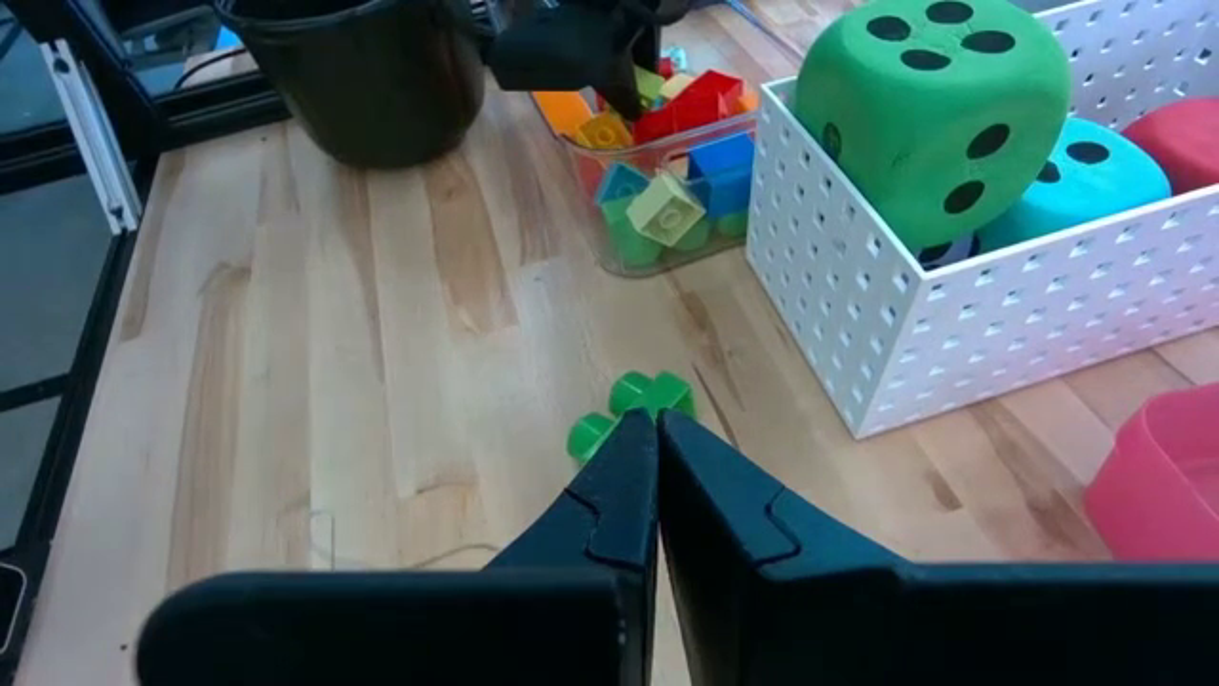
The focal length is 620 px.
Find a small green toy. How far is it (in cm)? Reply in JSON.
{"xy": [658, 393], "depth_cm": 31.1}
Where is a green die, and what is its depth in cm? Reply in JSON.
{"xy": [934, 86], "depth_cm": 22.0}
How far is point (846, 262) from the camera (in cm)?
27.1
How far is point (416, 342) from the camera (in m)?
0.391
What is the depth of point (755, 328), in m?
0.368
